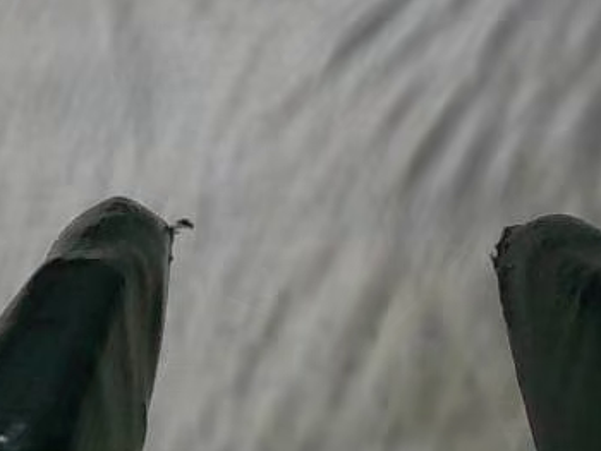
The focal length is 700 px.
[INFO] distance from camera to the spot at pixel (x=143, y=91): 12.5 inches
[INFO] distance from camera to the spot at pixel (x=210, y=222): 10.5 inches
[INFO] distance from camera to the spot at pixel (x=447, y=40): 16.4 inches
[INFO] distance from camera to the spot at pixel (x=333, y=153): 12.4 inches
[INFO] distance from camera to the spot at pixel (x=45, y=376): 2.4 inches
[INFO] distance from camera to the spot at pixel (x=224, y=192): 11.0 inches
